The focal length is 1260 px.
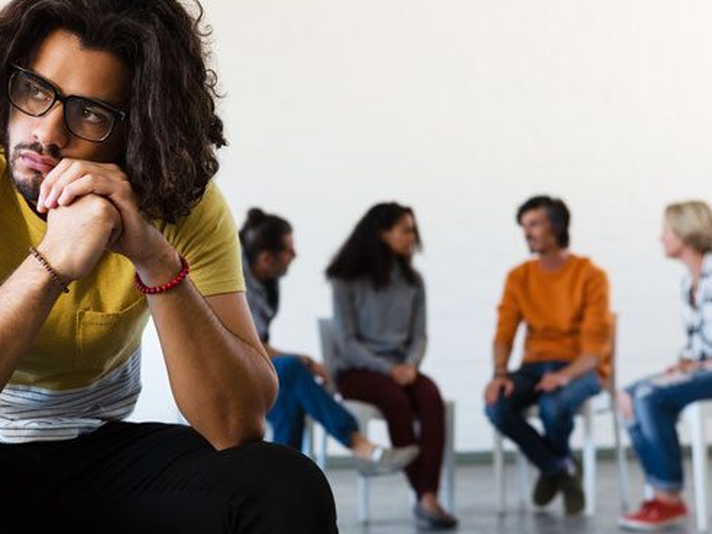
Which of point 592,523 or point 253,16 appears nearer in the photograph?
point 592,523

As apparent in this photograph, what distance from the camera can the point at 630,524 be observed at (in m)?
4.18

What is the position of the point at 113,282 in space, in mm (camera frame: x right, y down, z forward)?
(-293, 19, 1513)

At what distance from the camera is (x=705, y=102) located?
21.5 ft

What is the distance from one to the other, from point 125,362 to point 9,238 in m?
0.23

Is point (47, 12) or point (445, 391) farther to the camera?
point (445, 391)

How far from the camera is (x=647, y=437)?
432cm

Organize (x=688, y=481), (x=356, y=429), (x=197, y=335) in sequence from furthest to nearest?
1. (x=688, y=481)
2. (x=356, y=429)
3. (x=197, y=335)

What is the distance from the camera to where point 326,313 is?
6101 mm

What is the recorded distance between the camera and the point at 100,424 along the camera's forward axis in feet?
5.02

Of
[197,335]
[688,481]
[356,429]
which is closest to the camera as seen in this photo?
[197,335]

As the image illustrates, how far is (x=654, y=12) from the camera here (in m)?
6.51

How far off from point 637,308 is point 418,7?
187 centimetres

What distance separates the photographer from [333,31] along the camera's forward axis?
620cm

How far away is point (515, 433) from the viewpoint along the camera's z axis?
15.4 feet

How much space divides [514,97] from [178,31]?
4949 millimetres

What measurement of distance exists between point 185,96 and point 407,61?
4.83 m

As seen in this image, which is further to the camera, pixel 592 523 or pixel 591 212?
pixel 591 212

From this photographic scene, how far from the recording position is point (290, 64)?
6150mm

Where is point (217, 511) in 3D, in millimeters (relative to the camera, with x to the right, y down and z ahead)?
(-148, 261, 1335)

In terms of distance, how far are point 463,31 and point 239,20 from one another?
1.12 metres

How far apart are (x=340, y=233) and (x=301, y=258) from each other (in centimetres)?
22

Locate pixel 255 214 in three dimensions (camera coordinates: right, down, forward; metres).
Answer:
(-0.38, -0.20, 4.71)
